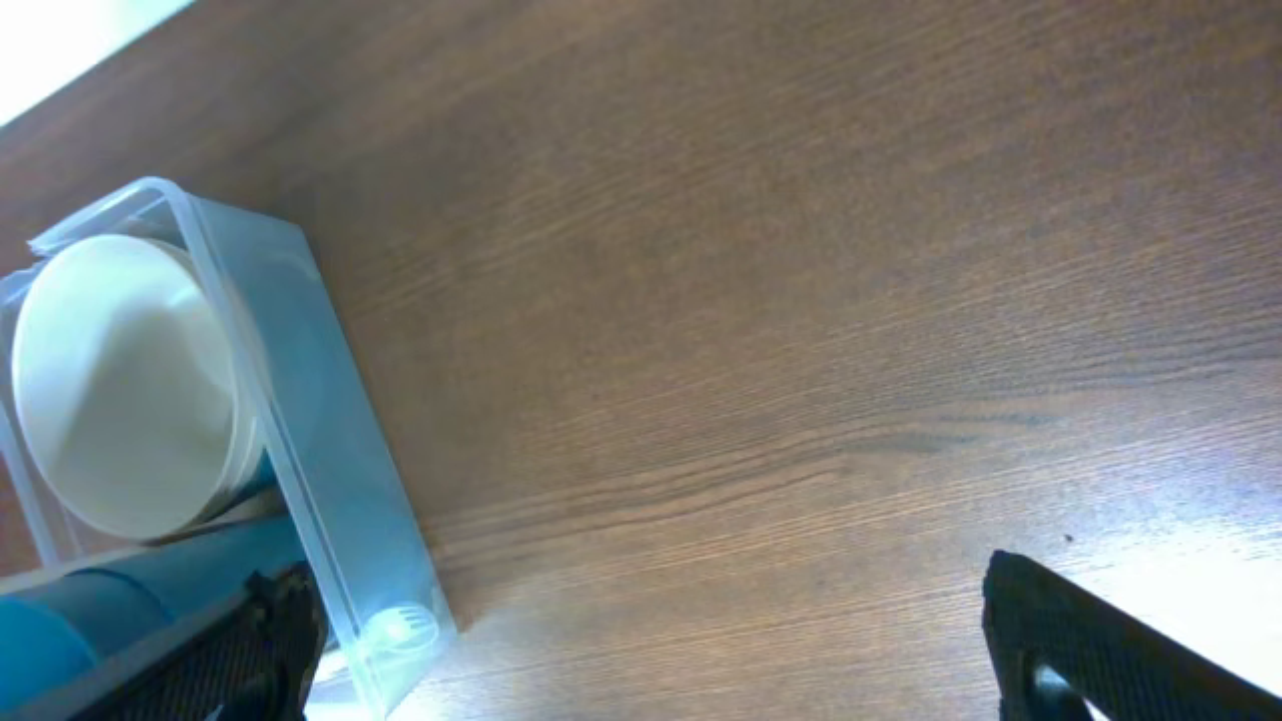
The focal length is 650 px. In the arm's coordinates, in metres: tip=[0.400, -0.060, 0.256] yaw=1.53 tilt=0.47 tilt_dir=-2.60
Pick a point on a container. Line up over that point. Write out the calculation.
Container: at (251, 257)
Going straight down, the gripper lands at: (769, 403)
Offset right in the picture ~ -0.280 m
Offset up in the picture ~ 0.079 m
Picture right, in the arm's axes = (cos(yaw), sin(yaw)) = (cos(1.53), sin(1.53)) = (0.041, 0.999)
Picture up, in the arm's axes = (-sin(yaw), cos(yaw)) = (-0.999, 0.041)
Move = offset right * picture right + offset up * picture up = -0.280 * (0.041, 0.999) + 0.079 * (-0.999, 0.041) = (-0.090, -0.276) m
New position = tip + move = (0.400, -0.060) + (-0.090, -0.276) = (0.310, -0.336) m
Distance to move = sqrt((-0.090)**2 + (-0.276)**2) = 0.290 m
Already lined up (within 0.02 m)? 0.290 >= 0.02, so no
